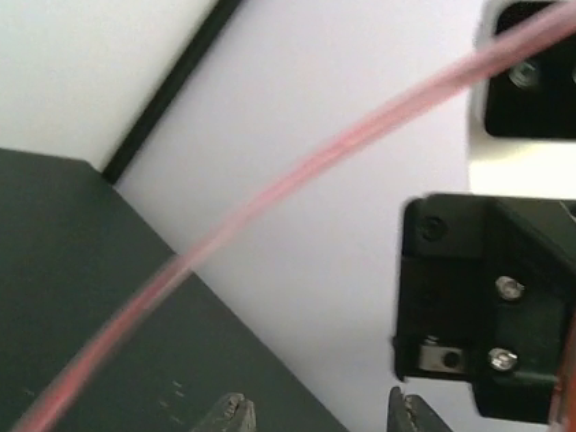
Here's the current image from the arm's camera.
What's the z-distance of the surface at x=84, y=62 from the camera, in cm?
78.8 cm

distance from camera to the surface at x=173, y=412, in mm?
556 mm

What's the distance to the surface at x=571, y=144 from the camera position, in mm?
162 mm

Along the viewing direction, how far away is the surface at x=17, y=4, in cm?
65.9 cm

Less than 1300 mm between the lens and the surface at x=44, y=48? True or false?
true

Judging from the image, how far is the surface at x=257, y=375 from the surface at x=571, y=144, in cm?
61.5 cm

